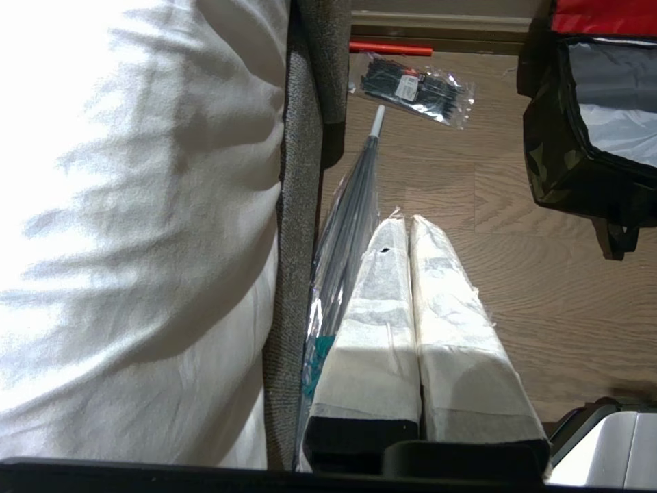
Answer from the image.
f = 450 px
Could you figure out which of the spot at pixel (x=315, y=159) and the spot at pixel (x=261, y=282) is farther away? -> the spot at pixel (x=315, y=159)
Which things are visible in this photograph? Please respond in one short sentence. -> The view includes a bed with white bedding, a clear plastic packet of black items, a red rod, a long plastic-wrapped bundle, an open dark bag and two pale gripper fingers above a wooden floor.
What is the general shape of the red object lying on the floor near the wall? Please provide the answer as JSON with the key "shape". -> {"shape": "long, thin and straight"}
is the spot at pixel (x=123, y=92) nearer to camera compared to the spot at pixel (x=575, y=402)
Reply YES or NO. -> YES
What depth does the camera see the bag located at (x=563, y=172) at? -> about 659 mm
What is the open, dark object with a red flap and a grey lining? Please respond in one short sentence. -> It is an open bag.
